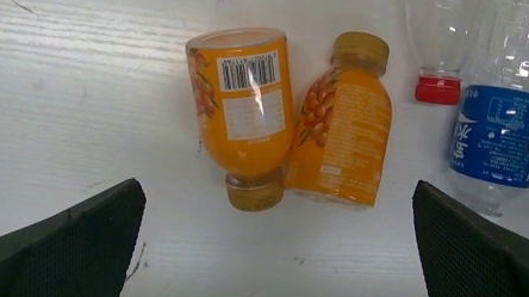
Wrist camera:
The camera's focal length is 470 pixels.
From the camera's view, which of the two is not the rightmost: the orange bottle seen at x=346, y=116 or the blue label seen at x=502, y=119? the orange bottle
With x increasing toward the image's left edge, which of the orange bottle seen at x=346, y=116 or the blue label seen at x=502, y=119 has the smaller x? the blue label
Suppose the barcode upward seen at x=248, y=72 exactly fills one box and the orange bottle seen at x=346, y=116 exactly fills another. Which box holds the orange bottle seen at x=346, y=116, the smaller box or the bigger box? the bigger box
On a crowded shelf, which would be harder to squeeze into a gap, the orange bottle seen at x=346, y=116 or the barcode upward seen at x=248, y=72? the orange bottle
